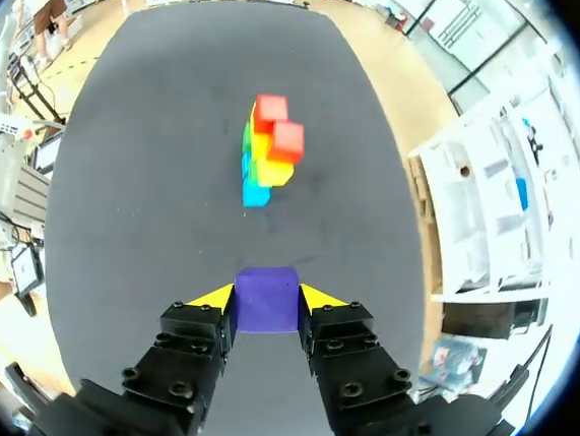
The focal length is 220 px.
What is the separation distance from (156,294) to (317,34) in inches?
27.56

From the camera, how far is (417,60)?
2.02 m

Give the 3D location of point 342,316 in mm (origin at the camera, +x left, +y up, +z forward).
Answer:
(-23, -41, 82)

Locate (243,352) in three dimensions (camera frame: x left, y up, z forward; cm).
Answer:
(6.0, -18.3, 24.5)

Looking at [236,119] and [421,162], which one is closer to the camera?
[236,119]

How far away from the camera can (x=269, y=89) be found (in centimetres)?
34.0

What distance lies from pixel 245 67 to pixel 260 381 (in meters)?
0.54

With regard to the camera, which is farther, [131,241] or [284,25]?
[284,25]

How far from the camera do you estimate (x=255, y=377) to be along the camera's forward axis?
241mm

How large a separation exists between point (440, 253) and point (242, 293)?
5.665 ft

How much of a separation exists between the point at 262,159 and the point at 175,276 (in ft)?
0.60

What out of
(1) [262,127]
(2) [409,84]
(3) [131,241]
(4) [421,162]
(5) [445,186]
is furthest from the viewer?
(2) [409,84]

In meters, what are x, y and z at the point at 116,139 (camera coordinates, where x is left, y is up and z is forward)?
(0.274, 0.123, 0.241)

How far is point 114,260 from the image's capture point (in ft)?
0.70

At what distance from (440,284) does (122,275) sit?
1.80m

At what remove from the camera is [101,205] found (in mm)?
220

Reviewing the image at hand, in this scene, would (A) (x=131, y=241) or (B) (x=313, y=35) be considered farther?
(B) (x=313, y=35)

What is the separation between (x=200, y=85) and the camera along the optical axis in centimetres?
30.3

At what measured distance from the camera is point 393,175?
38.2cm

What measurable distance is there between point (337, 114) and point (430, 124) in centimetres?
196.4

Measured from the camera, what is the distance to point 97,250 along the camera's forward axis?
8.15 inches

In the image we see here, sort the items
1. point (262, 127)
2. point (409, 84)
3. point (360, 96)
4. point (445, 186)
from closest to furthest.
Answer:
point (262, 127), point (360, 96), point (445, 186), point (409, 84)

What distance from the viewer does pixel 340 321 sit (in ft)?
0.26
